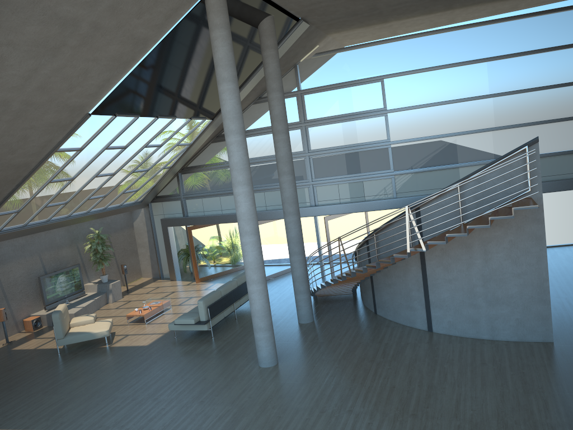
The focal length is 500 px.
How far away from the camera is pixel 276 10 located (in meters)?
10.7

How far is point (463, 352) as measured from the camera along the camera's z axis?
889 centimetres

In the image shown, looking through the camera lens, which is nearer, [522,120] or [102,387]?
[102,387]

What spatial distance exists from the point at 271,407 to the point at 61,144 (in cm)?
672

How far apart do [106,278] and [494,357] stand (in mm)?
12255

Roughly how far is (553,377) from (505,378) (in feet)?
2.26

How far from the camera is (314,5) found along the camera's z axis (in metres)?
11.1

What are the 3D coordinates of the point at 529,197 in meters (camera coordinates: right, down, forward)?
(4.19, -0.30, 8.57)

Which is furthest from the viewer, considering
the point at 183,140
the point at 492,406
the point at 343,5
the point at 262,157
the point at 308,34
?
the point at 262,157

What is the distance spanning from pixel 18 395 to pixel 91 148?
534cm

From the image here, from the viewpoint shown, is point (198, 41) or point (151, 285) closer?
point (198, 41)

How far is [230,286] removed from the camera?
40.9ft

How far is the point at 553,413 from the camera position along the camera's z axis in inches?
263

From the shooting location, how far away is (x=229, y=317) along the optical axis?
12.7 meters

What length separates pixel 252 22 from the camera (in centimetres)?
1052

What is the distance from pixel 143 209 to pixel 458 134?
11380mm

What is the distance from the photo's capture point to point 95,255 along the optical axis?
16.0 metres

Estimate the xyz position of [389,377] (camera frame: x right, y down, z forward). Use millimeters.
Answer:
(1721, 2725, 8319)

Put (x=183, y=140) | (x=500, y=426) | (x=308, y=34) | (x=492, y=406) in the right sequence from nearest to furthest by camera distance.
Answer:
(x=500, y=426), (x=492, y=406), (x=308, y=34), (x=183, y=140)

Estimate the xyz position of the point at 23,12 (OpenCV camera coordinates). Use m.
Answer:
(-3.45, -2.65, 6.51)

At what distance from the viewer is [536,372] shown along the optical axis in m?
7.82

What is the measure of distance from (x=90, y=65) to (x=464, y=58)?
9.78 m

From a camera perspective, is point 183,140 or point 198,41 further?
point 183,140
